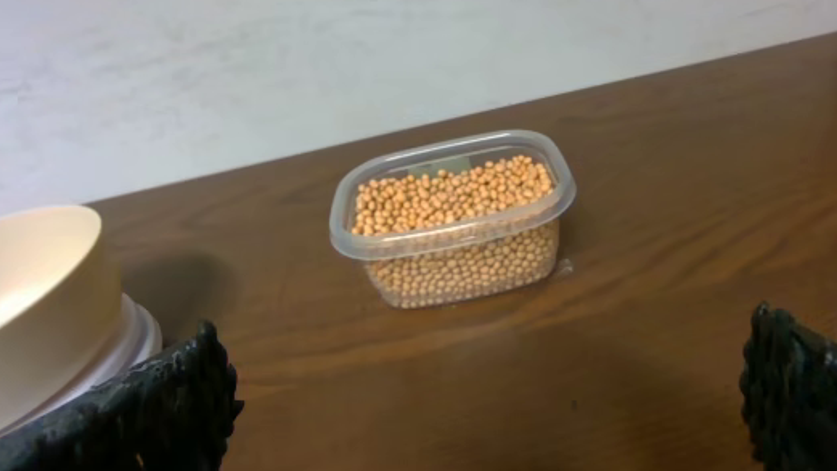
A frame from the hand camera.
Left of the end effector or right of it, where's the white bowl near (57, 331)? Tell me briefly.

Should be left.

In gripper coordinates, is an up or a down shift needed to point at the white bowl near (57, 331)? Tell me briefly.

Move the gripper down.

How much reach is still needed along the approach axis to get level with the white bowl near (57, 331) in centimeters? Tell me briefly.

Around 14.1 centimetres to go.

